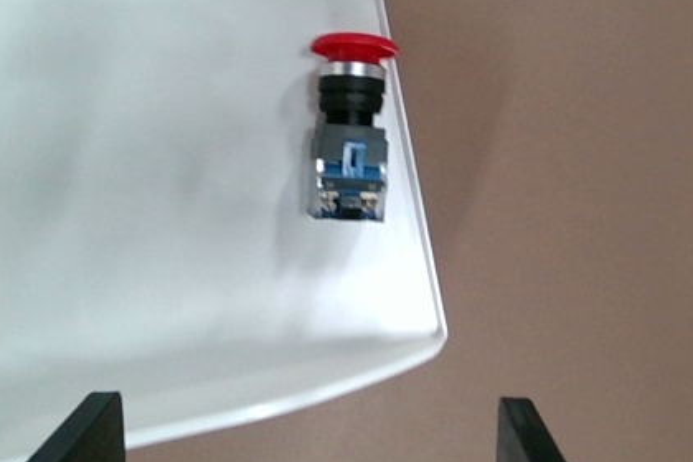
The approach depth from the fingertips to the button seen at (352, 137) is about 10.7 cm.
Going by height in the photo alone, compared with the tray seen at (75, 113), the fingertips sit lower.
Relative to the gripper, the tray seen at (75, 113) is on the left.
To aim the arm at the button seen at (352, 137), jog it 0.9 cm right and 6.5 cm up.
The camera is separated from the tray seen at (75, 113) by 28.8 cm.
